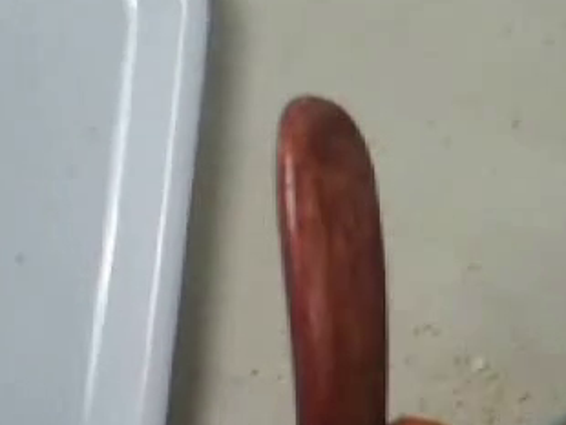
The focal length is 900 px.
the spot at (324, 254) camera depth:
97 millimetres
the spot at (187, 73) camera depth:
219 millimetres
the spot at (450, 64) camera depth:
232 millimetres
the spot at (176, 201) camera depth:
217 millimetres
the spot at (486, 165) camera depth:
230 millimetres
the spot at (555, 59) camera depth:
235 millimetres
